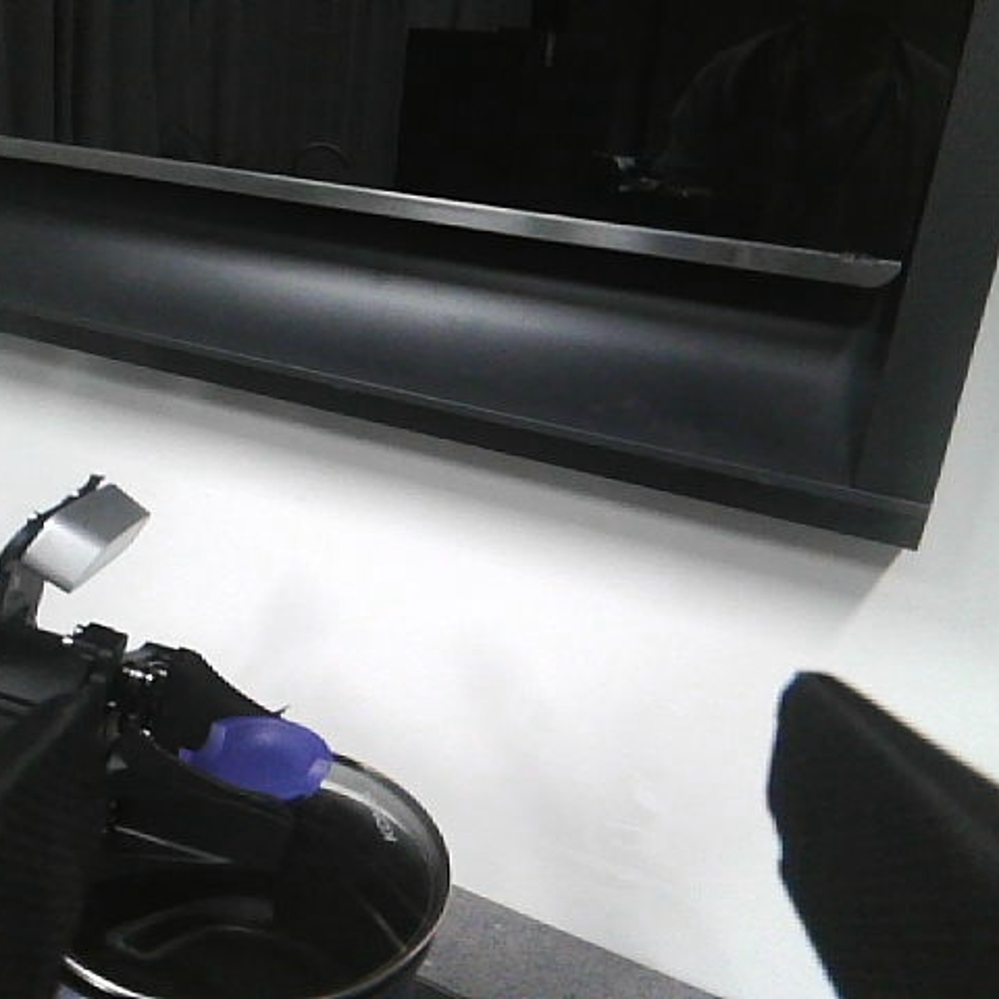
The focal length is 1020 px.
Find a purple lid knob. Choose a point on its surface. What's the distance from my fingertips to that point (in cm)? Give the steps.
Where the fingertips would meet: at (453, 754), depth ≈ 11.7 cm
Purple lid knob: at (275, 758), depth ≈ 43.7 cm
Ahead = object depth - fingertip depth = 43.7 - 11.7 = 32.0 cm
Right of the fingertips ≈ -7.4 cm
Down from the fingertips ≈ 8.8 cm
Distance = sqrt(ahead^2 + right^2 + down^2) = sqrt(32.0^2 + (-7.4)^2 + 8.8^2) = 34.0 cm
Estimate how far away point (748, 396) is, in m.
0.538
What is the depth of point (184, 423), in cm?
73.7
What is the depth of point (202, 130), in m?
0.645
